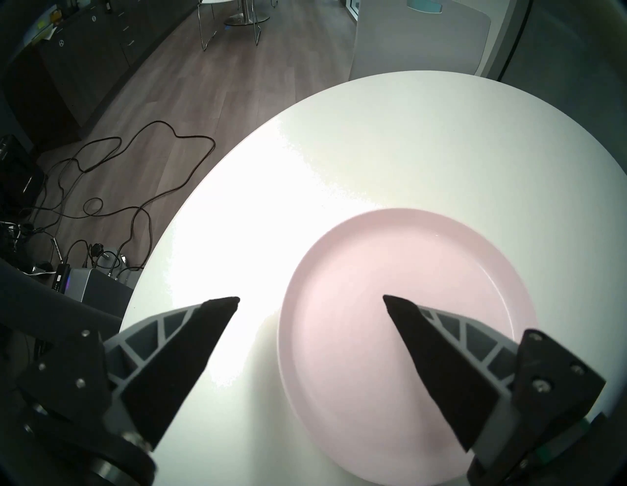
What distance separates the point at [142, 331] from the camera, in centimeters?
7.1 centimeters.

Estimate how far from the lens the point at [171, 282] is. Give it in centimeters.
17.9 centimeters.

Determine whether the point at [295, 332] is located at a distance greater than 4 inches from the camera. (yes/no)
Yes.

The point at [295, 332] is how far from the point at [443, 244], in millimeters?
142 millimeters.

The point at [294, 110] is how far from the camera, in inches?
11.3 inches.

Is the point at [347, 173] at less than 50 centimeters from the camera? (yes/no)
Yes.

